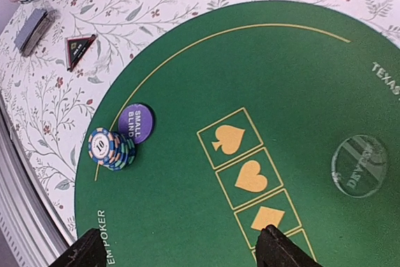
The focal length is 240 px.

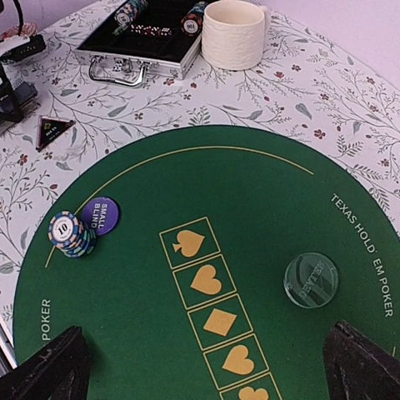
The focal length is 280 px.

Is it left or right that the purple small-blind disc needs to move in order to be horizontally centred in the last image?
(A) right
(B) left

A

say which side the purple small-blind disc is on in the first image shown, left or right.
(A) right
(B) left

B

